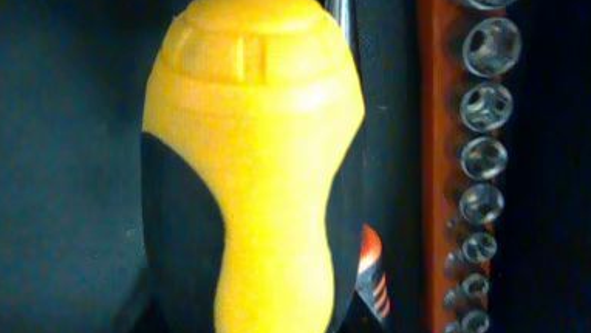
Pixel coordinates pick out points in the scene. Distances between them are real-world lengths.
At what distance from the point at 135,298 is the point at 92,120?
5.7 centimetres

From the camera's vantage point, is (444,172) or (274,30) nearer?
(274,30)

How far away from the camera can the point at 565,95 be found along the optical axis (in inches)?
4.76

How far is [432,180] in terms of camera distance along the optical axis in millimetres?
139

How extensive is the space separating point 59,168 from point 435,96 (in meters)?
0.100

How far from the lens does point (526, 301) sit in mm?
143

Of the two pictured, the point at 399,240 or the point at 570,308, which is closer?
the point at 570,308

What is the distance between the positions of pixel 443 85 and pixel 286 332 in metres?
0.084

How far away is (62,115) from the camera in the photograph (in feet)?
0.413

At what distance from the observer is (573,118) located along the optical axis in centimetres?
12.0

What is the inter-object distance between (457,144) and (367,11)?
41 mm

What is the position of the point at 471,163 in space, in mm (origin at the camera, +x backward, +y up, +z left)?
(-133, 1, -45)

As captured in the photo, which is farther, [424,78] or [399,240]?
[399,240]

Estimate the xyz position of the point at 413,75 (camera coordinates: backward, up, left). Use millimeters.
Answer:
(-133, 24, -31)

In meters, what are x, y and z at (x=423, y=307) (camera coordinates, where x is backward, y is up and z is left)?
(-0.162, -0.043, -0.039)

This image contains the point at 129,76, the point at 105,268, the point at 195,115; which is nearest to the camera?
the point at 195,115

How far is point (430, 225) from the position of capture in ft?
0.474

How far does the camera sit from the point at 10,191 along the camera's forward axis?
13.2 centimetres

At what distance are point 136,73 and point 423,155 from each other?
80 mm

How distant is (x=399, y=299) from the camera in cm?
16.3

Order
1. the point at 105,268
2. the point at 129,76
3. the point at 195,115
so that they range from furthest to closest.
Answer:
the point at 105,268, the point at 129,76, the point at 195,115

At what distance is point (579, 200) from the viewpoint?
12.1cm
